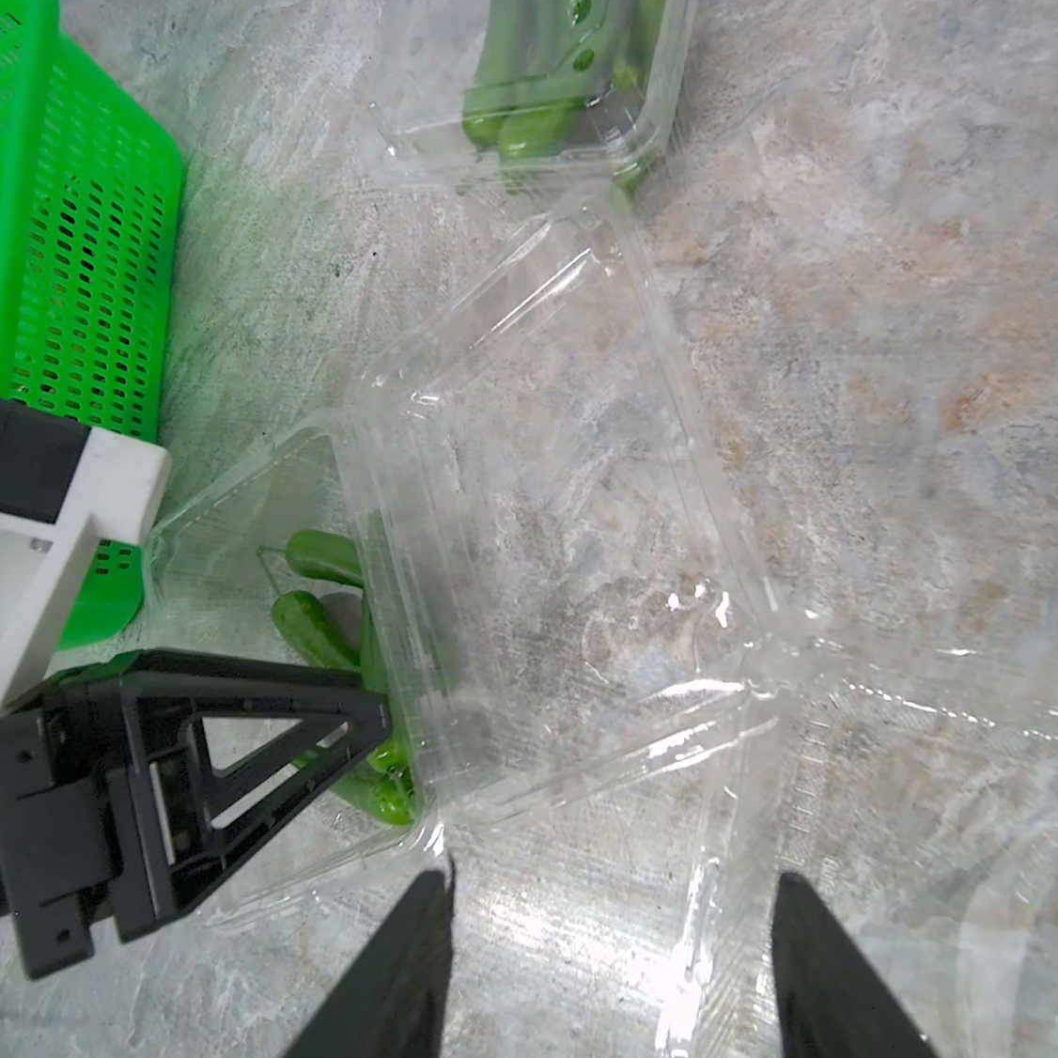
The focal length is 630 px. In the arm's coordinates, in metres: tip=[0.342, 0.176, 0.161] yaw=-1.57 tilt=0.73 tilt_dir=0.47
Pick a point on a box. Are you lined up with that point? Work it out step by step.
Box: pixel (247, 508)
Going straight down, the gripper lands at: (779, 764)
Error right in the picture ≈ -0.287 m
Error up in the picture ≈ 0.113 m
Picture right, in the arm's axes = (cos(yaw), sin(yaw)) = (cos(-1.57), sin(-1.57)) = (0.001, -1.000)
Picture up, in the arm's axes = (-sin(yaw), cos(yaw)) = (1.000, 0.001)
Move = error right × picture right + error up × picture up = -0.287 × (0.001, -1.000) + 0.113 × (1.000, 0.001) = (0.113, 0.287) m
Target = tip + move = (0.342, 0.176) + (0.113, 0.287) = (0.455, 0.463) m
Distance to move = √(0.113² + 0.287²) = 0.308 m
Lined up (within 0.02 m)? 0.308 ≥ 0.02, so no
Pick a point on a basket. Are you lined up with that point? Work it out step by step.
Basket: pixel (81, 273)
Going straight down, the gripper lands at: (779, 764)
Error right in the picture ≈ -0.350 m
Error up in the picture ≈ 0.225 m
Picture right, in the arm's axes = (cos(yaw), sin(yaw)) = (cos(-1.57), sin(-1.57)) = (0.001, -1.000)
Picture up, in the arm's axes = (-sin(yaw), cos(yaw)) = (1.000, 0.001)
Move = error right × picture right + error up × picture up = -0.350 × (0.001, -1.000) + 0.225 × (1.000, 0.001) = (0.225, 0.350) m
Target = tip + move = (0.342, 0.176) + (0.225, 0.350) = (0.567, 0.526) m
Distance to move = √(0.225² + 0.350²) = 0.416 m
Lined up (within 0.02 m)? 0.416 ≥ 0.02, so no
